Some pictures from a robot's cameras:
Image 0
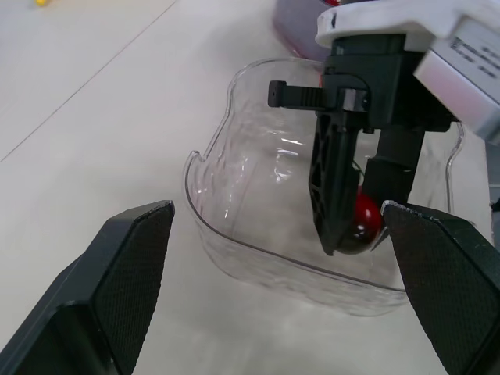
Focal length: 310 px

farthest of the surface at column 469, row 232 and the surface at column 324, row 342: the surface at column 324, row 342
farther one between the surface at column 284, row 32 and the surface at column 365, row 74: the surface at column 284, row 32
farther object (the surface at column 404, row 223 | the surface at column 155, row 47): the surface at column 155, row 47
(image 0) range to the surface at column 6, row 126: 26.6 centimetres
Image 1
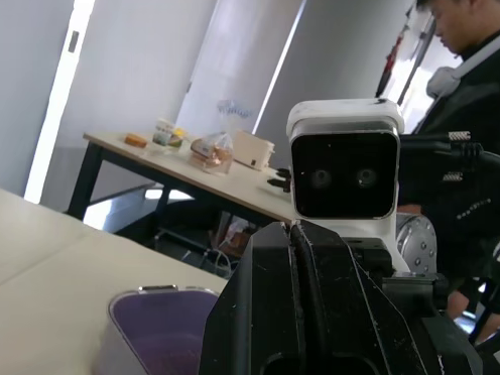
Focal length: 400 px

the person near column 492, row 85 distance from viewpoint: 89.5 centimetres
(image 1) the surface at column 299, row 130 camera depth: 16.3 centimetres
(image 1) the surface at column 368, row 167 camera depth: 16.2 centimetres
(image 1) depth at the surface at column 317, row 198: 17.2 centimetres
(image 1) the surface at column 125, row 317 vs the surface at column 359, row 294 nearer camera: the surface at column 359, row 294
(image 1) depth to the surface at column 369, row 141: 15.8 centimetres
